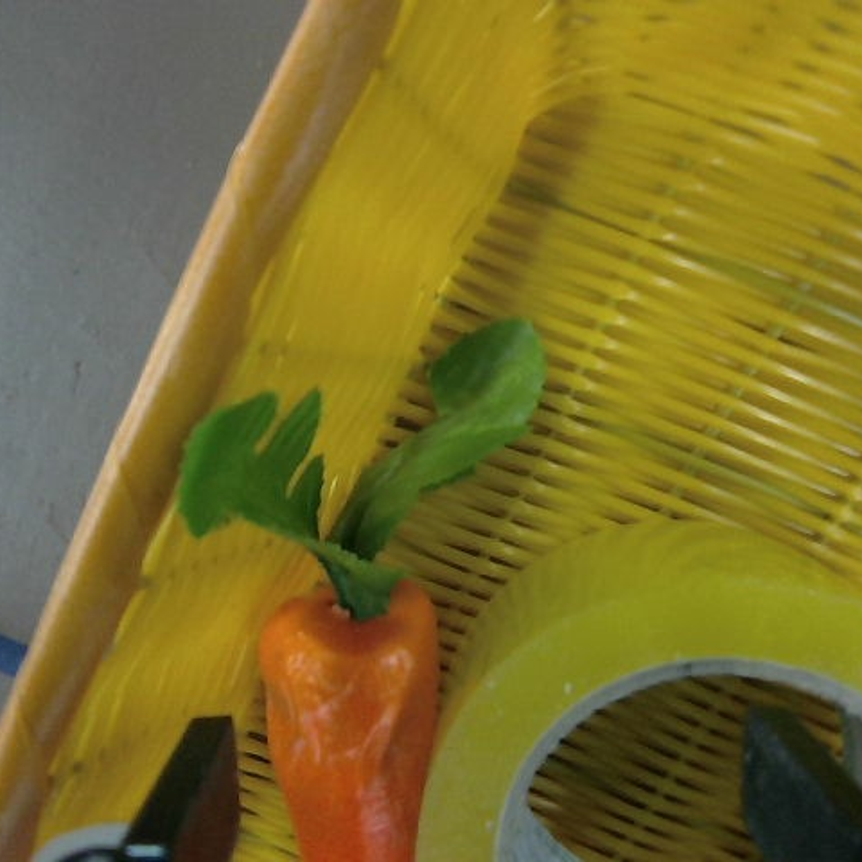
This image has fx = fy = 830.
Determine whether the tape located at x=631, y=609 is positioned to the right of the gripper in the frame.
Yes
